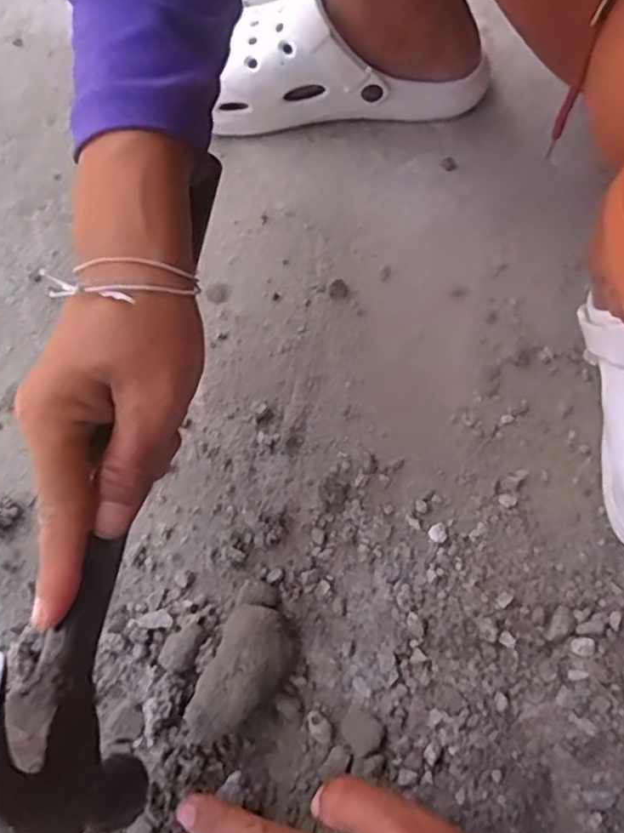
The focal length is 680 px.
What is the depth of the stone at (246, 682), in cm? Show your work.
Endpoints: (271, 608), (206, 745)
True span ~ 7.5 cm
Apparent span = sqrt((271 - 206)**2 + (745 - 608)**2) = 152 px
Depth = focal length * true span / apparent span = 680 * 7.5 / 152 = 33.6 cm
